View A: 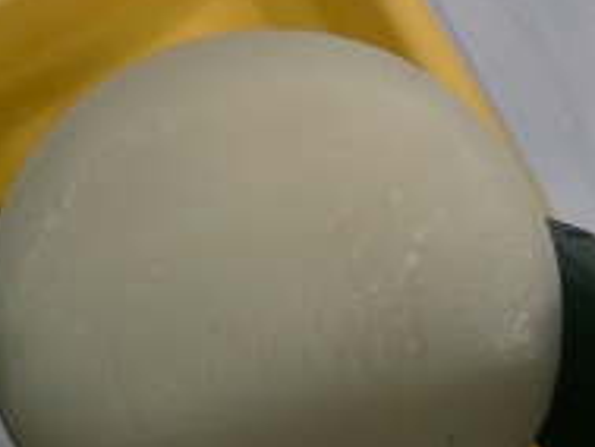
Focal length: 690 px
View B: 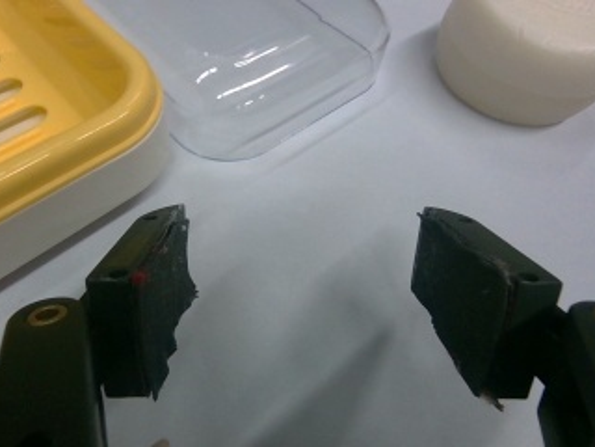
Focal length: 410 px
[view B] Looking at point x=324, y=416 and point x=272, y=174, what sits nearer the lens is point x=324, y=416.
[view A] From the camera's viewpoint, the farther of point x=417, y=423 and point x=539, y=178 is point x=539, y=178.
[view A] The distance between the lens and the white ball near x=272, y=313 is 6.9 cm.
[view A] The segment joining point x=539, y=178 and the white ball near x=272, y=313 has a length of 9.9 cm.
